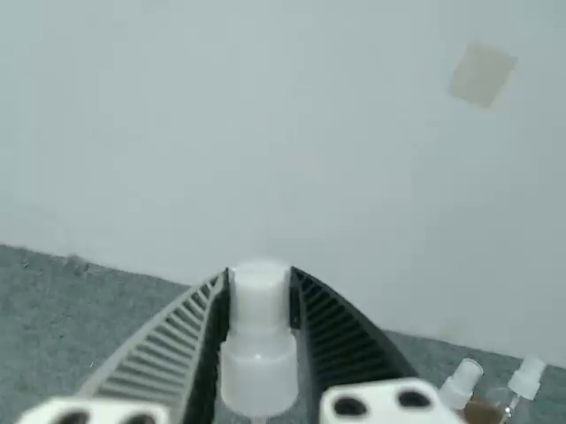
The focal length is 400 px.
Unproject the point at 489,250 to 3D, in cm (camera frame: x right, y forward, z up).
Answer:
(31.2, 60.2, -5.3)

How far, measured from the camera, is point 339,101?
19.79 inches

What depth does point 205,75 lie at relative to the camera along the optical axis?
0.488 metres

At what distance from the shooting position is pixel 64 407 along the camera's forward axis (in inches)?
2.78

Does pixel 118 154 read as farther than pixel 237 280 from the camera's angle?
Yes

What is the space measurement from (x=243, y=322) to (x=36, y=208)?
1.821 feet

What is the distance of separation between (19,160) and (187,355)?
1.853ft

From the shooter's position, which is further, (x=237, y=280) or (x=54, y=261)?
(x=54, y=261)

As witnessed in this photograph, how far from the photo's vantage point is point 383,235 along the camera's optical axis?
59.2 centimetres

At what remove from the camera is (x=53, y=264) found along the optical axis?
1.653 feet

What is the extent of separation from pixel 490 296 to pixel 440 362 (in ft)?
0.457

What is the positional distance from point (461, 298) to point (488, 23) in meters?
0.403

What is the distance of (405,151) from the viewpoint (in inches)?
20.94

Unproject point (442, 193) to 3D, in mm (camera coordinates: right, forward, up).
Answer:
(225, 560, 30)

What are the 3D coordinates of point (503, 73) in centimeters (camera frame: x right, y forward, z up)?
(27.2, 49.1, 17.3)

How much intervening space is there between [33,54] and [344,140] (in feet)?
1.294

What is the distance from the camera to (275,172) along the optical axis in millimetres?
543

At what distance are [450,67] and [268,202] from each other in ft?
0.942

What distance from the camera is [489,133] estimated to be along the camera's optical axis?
0.521 metres

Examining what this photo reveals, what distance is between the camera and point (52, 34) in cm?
46.7

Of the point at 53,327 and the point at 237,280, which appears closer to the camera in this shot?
the point at 237,280
